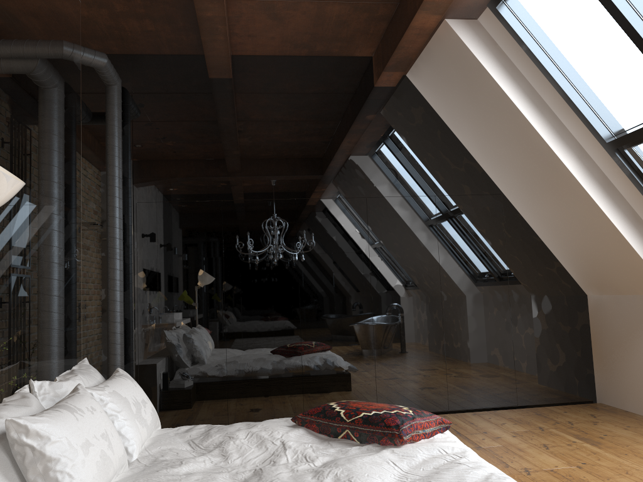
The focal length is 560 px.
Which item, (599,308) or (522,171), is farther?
(599,308)

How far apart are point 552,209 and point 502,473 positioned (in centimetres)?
313

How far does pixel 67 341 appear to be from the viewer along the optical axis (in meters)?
3.60

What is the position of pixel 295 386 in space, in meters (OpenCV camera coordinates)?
(-0.23, 1.29, 4.92)

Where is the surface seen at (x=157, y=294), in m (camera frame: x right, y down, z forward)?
(-1.43, 0.46, 4.86)

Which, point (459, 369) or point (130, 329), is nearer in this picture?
point (130, 329)

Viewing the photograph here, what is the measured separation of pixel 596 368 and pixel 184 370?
3.79 m

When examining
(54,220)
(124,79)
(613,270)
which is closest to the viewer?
(54,220)

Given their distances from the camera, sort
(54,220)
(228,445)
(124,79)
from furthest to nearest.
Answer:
1. (124,79)
2. (54,220)
3. (228,445)

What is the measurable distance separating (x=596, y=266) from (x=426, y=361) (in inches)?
67.2

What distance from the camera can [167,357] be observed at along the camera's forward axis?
4.82 meters

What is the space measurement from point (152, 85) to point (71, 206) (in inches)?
68.3

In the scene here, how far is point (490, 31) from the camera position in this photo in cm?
427

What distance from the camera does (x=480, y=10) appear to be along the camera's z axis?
4.17 meters

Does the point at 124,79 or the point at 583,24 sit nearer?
the point at 583,24

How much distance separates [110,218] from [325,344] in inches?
84.3

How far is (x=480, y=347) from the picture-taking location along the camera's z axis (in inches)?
203

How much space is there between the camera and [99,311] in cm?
479

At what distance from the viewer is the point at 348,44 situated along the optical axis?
16.6ft

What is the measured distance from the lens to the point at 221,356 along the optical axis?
488cm

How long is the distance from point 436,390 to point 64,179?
3.54 meters

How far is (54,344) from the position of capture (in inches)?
133

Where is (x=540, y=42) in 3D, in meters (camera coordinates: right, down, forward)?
(1.58, -1.43, 4.00)
